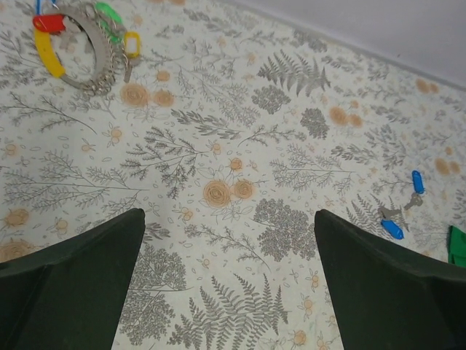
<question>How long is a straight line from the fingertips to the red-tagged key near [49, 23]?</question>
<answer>About 403 millimetres.</answer>
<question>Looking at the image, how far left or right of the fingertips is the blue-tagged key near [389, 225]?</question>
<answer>266 millimetres to the right.</answer>
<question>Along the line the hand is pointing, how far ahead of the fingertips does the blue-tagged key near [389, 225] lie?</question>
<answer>About 162 millimetres.</answer>
